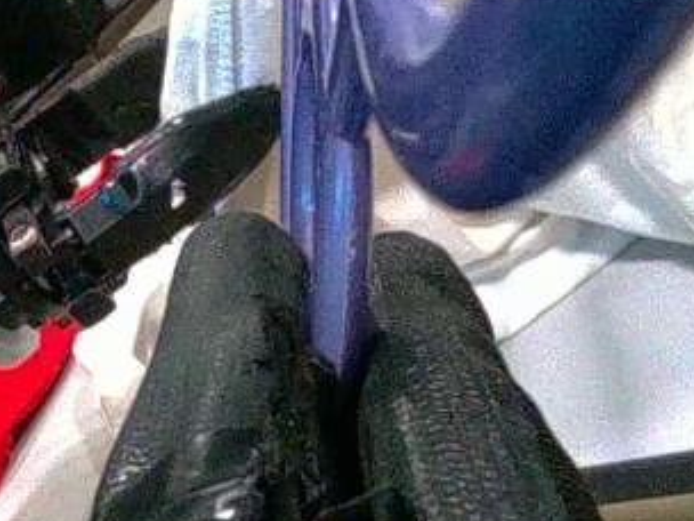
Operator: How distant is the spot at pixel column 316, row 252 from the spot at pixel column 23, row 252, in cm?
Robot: About 20.1 cm
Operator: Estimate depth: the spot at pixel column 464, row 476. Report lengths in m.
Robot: About 0.062 m
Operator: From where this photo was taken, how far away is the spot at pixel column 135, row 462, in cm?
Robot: About 6.2 cm
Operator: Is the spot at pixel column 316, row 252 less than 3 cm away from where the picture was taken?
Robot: No
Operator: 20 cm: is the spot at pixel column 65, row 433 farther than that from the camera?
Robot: Yes
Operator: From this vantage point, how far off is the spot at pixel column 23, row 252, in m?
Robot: About 0.261 m
